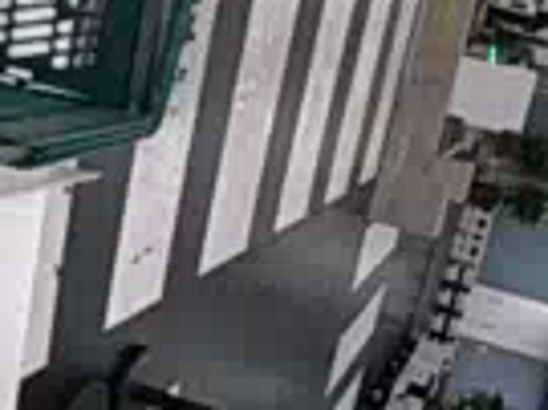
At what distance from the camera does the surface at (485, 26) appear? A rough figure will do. Looks like 9.5 metres.
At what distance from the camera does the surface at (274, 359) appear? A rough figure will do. Looks like 5.0 metres.
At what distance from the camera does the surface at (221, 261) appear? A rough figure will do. Looks like 3.6 metres.
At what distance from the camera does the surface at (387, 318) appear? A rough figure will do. Looks like 9.8 metres.
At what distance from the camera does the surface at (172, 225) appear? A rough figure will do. Looks like 3.0 metres.
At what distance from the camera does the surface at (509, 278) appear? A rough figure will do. Looks like 15.1 metres.
